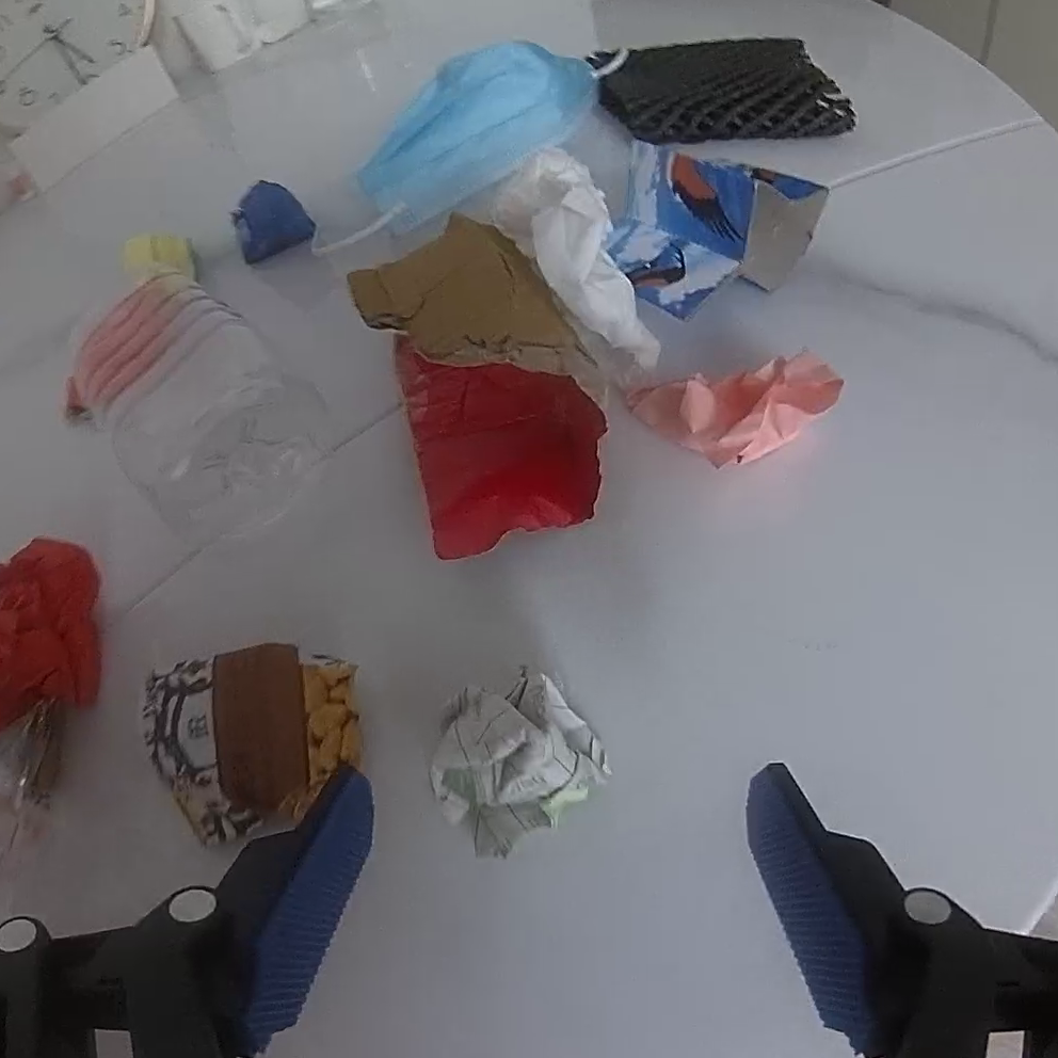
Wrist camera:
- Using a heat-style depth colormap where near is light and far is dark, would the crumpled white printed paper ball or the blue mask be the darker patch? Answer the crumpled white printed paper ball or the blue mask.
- the blue mask
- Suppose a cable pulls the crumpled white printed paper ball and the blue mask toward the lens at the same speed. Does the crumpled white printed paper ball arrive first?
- yes
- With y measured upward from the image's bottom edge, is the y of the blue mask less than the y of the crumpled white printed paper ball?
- no
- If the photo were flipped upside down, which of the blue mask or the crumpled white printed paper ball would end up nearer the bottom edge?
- the blue mask
